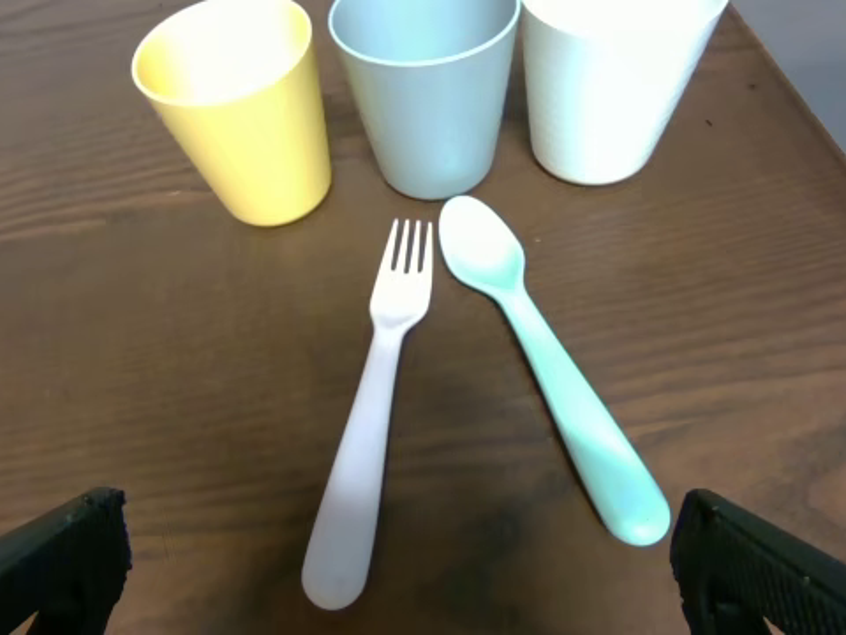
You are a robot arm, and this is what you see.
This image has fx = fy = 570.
**Question:** Please tell me if, in the camera image, the end effector must shift up or down to be aimed at the yellow cup at pixel [224, 64].
**Answer:** Up.

**Question:** Given the gripper's current pointing direction, how far ahead of the fingertips is the yellow cup at pixel [224, 64]?
**Answer:** 0.220 metres.

**Question:** Is the fork left or right of the gripper, and by how much?
**Answer:** Left 0.018 metres.

